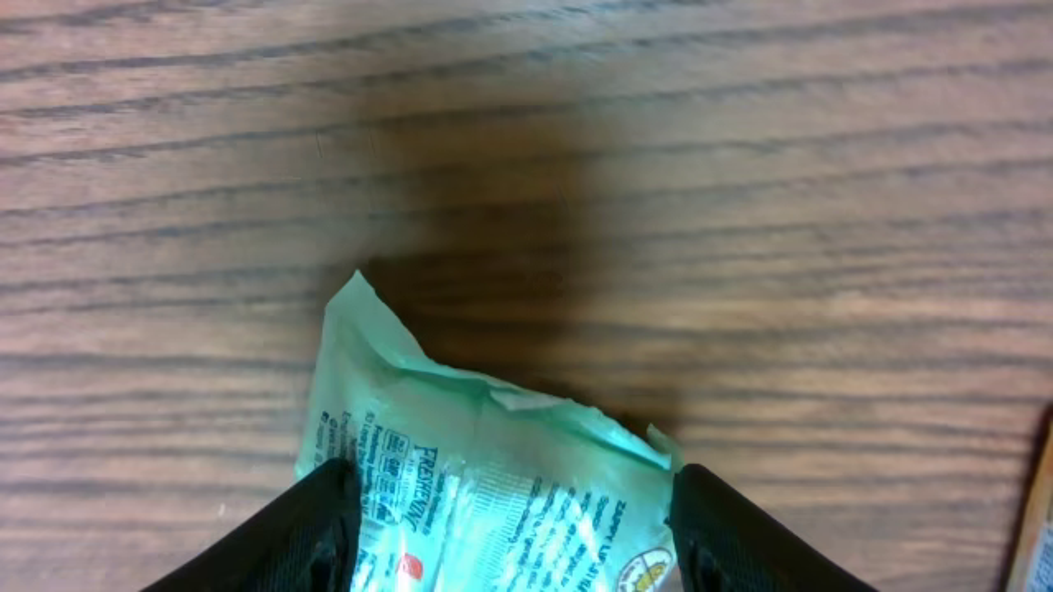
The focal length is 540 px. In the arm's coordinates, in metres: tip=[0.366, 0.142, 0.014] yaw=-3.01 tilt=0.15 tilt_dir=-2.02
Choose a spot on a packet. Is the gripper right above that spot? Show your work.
Packet: at (517, 490)
Where the gripper would land: (520, 489)
Offset right in the image: about -0.001 m
Offset up in the image: about 0.000 m
Image right, in the arm's axes = (cos(yaw), sin(yaw)) = (cos(-3.01), sin(-3.01)) = (-0.991, -0.131)
Image up, in the arm's axes = (-sin(yaw), cos(yaw)) = (0.131, -0.991)
Move = offset right * image right + offset up * image up = -0.001 * (-0.991, -0.131) + 0.000 * (0.131, -0.991) = (0.001, 0.000) m
New position = tip + move = (0.366, 0.142) + (0.001, 0.000) = (0.367, 0.142) m
Distance to move = sqrt(0.001^2 + 0.000^2) = 0.001 m
Lined up (within 0.02 m)? 0.001 < 0.02, so yes
